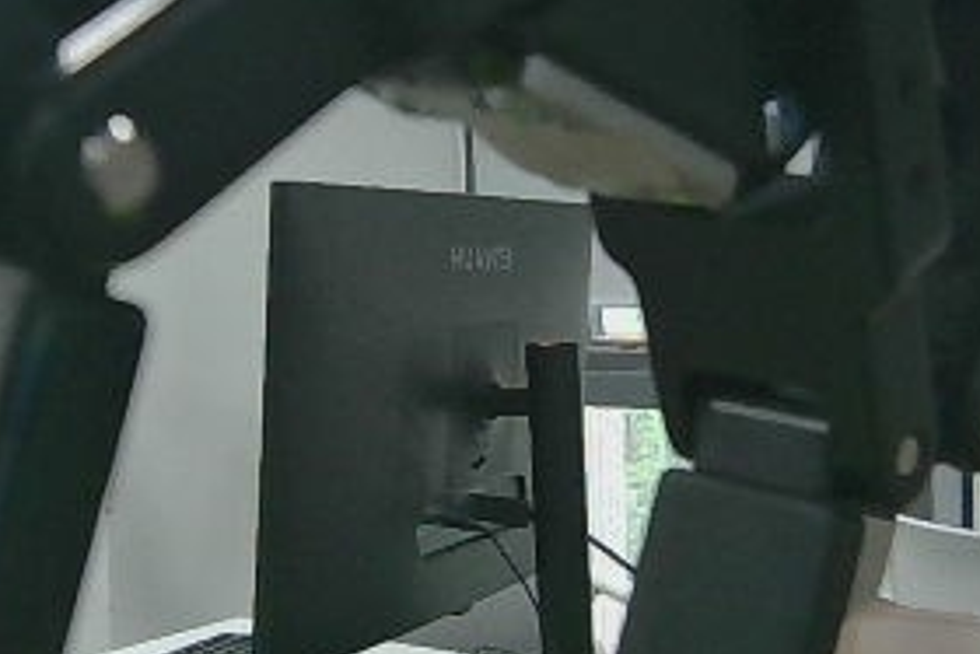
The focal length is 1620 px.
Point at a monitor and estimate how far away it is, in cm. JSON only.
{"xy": [425, 313], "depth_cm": 116.7}
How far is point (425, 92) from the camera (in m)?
0.122
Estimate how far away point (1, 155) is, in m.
0.091
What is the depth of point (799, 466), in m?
0.168
